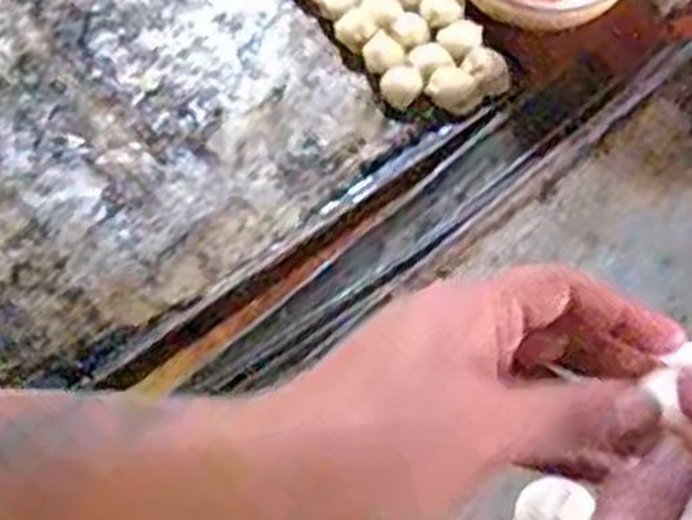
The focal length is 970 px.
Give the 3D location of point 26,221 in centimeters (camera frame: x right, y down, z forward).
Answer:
(-21.7, -2.6, 64.9)

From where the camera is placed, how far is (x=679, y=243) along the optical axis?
0.618m

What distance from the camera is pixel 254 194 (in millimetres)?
661

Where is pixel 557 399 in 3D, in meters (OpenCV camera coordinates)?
(0.070, 0.046, 0.336)

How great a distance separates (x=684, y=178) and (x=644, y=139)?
0.113ft

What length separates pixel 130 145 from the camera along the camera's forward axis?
0.666 m

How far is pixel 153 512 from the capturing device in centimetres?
33.8

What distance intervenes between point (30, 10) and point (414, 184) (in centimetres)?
30.9

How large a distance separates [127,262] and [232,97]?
14.0 centimetres

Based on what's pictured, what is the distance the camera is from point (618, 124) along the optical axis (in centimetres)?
63.7

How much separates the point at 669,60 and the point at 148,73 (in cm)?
35.9

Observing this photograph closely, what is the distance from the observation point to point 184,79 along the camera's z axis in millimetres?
685

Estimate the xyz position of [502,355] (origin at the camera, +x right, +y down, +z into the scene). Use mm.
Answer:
(54, 33, 347)

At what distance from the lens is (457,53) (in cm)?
67.8

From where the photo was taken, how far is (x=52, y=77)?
677 mm

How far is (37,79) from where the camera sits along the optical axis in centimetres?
67.6

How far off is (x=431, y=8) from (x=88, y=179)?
271mm

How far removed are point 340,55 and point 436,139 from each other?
3.62 inches
